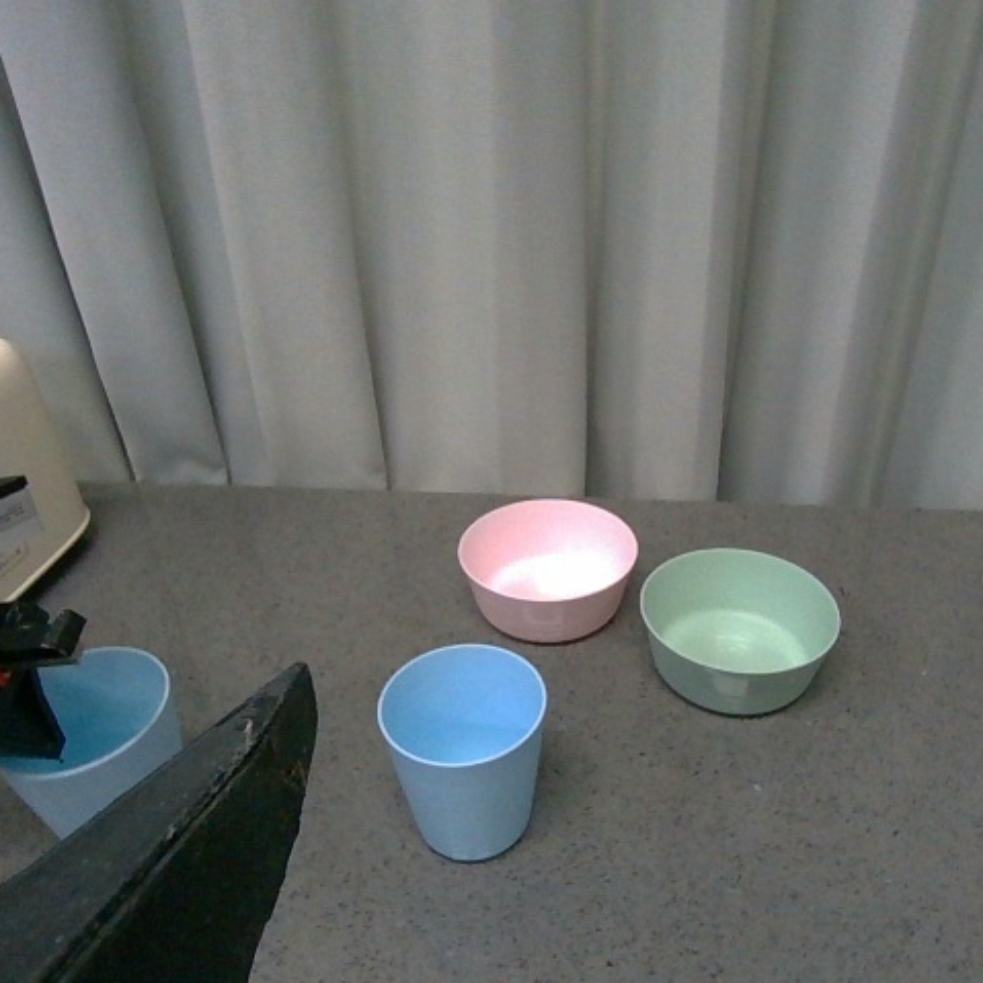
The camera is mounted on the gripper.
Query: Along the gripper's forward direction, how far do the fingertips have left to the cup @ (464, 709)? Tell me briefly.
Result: Still 9.2 in.
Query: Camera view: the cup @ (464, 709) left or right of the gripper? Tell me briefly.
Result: From what I can see, left.
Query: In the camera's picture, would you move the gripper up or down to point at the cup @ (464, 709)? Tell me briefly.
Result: Direction: down.
